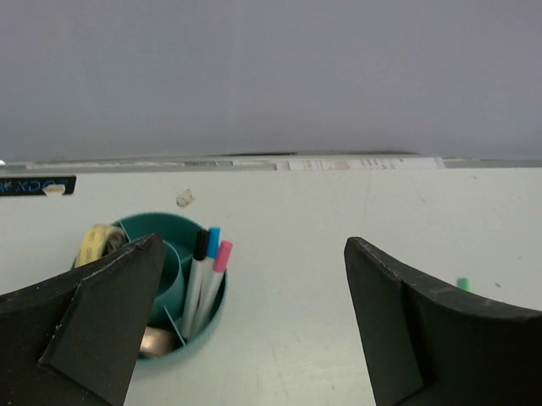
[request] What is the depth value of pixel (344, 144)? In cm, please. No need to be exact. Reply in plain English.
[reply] Measured from the camera, pixel (344, 144) is 58 cm away.
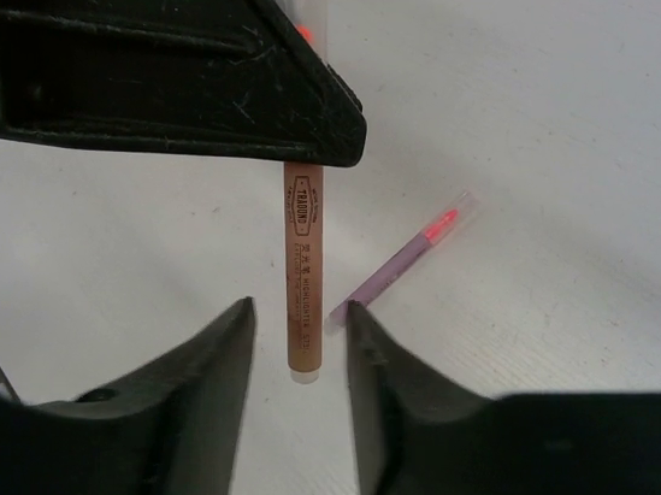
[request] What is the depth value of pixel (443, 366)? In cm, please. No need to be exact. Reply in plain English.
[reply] Measured from the camera, pixel (443, 366) is 27 cm away.
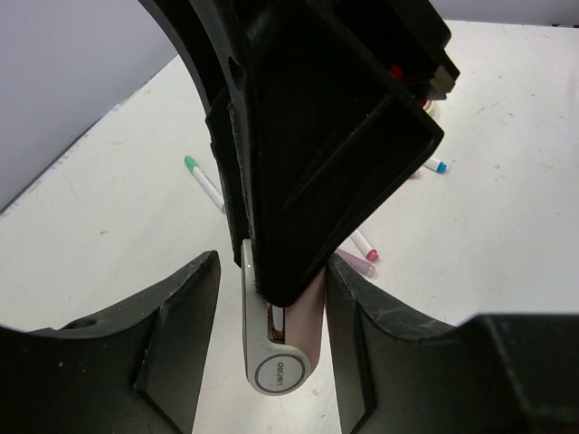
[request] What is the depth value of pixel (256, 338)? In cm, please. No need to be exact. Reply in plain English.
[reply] Measured from the camera, pixel (256, 338) is 13 cm away.
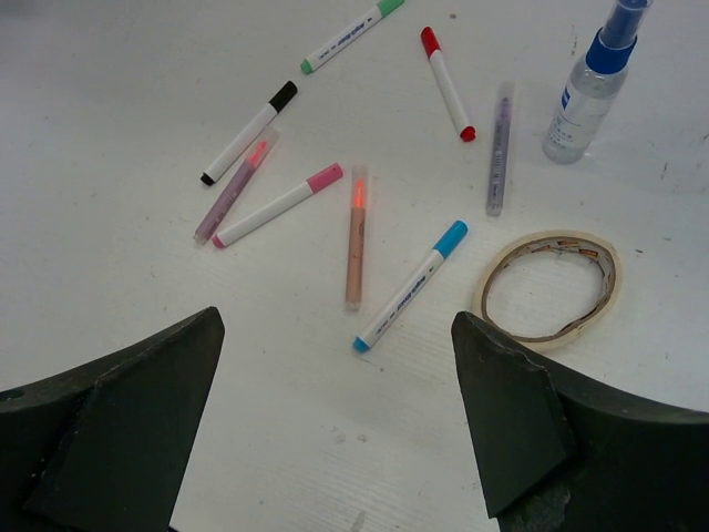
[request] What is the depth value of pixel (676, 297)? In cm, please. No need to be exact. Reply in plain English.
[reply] Measured from the camera, pixel (676, 297) is 29 cm away.
